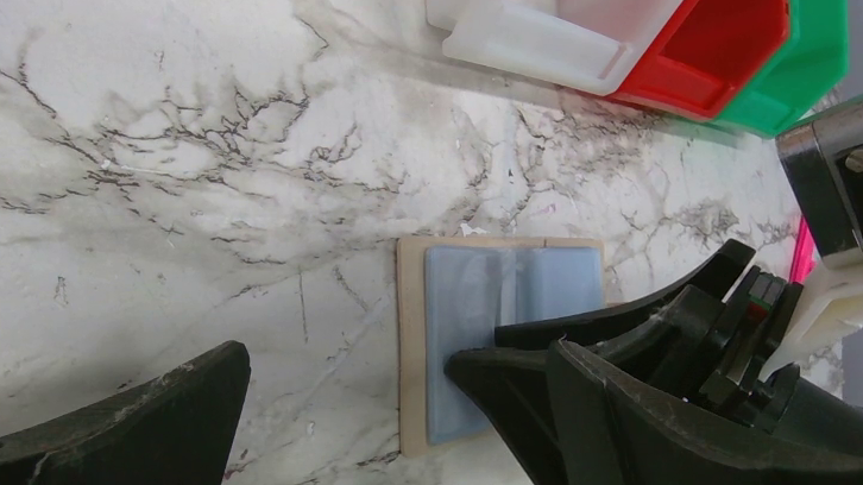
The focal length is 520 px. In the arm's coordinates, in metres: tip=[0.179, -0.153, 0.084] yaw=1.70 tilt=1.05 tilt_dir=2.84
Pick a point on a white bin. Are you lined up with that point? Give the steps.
White bin: at (572, 41)
Going straight down, the gripper lands at: (296, 339)
Offset right in the picture ≈ 0.117 m
Offset up in the picture ≈ 0.141 m
Picture right, in the arm's axes = (cos(yaw), sin(yaw)) = (cos(1.70), sin(1.70)) = (-0.129, 0.992)
Picture up, in the arm's axes = (-sin(yaw), cos(yaw)) = (-0.992, -0.129)
Move = offset right * picture right + offset up * picture up = 0.117 * (-0.129, 0.992) + 0.141 * (-0.992, -0.129) = (-0.155, 0.098) m
New position = tip + move = (0.179, -0.153) + (-0.155, 0.098) = (0.024, -0.055) m
Length of the move = sqrt((-0.155)^2 + 0.098^2) = 0.183 m
Lined up (within 0.02 m)? 0.183 >= 0.02, so no
